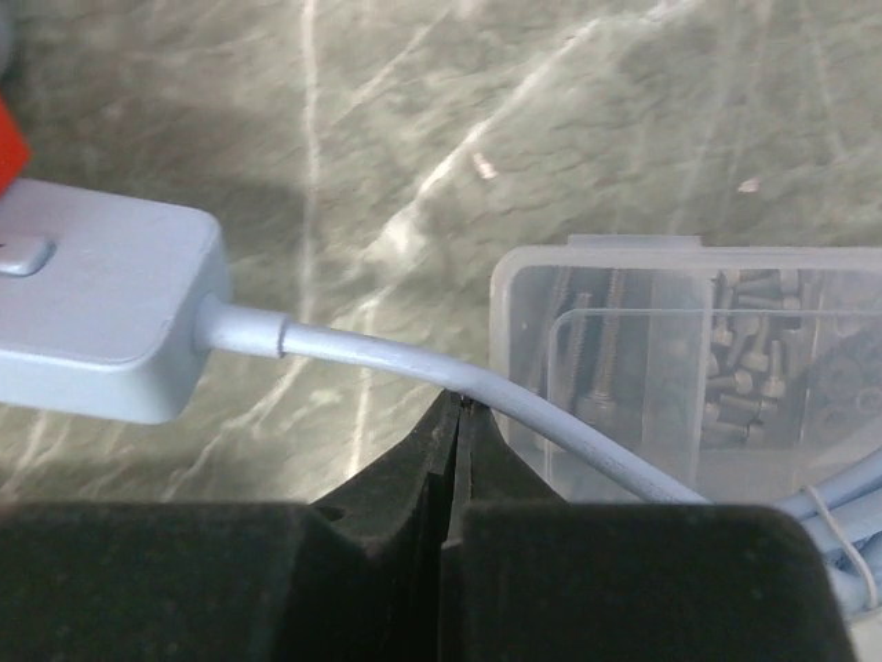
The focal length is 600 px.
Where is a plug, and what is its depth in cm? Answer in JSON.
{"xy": [50, 323], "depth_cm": 11.1}
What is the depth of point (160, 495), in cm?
19.2
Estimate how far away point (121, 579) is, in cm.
3.1
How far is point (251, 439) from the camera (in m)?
0.188
